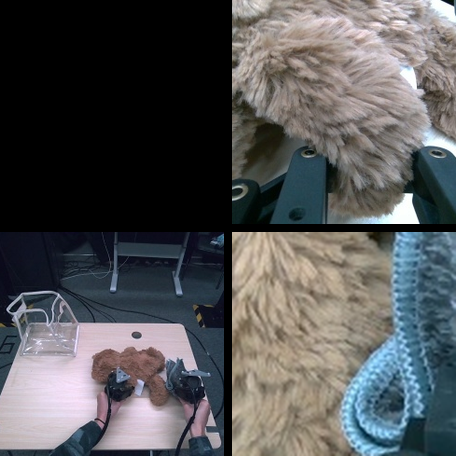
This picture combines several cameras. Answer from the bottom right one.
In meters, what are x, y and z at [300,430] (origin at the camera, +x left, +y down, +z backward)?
(0.012, 0.026, -0.153)

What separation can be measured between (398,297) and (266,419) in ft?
0.25

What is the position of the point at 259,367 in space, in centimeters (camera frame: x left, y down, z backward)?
(2.5, 0.7, -16.3)

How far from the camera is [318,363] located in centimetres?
16.3

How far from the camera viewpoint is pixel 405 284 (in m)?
0.09

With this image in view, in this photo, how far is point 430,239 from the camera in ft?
0.29

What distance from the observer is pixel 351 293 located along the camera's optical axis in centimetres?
17.4

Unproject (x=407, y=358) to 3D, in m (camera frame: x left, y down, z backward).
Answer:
(-0.012, 0.003, -0.097)

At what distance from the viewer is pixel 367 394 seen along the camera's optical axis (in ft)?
0.41

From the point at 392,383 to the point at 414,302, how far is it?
1.44 inches

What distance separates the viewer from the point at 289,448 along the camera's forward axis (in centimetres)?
15.0

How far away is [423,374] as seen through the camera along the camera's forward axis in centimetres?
9.8

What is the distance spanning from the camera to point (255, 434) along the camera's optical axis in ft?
0.50

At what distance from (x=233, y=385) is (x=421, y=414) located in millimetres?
81

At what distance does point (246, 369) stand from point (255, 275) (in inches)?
1.20

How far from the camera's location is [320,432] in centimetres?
15.2
